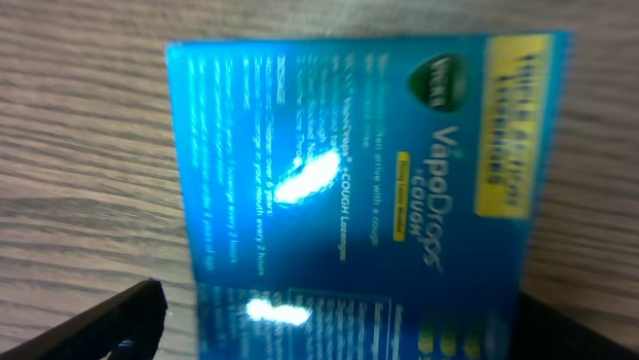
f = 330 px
The straight-line distance between the surface at (564, 106) and the surface at (611, 323) is 6.7 centimetres.
The distance between the lens and the surface at (464, 105) is 6.2 centimetres.
From where the picture was taken, the surface at (66, 159) is about 11.5 centimetres away.
The surface at (406, 277) lies at a distance from the surface at (164, 310) of about 7.2 centimetres.
The camera sees the surface at (564, 106) at a depth of 8.7 centimetres.
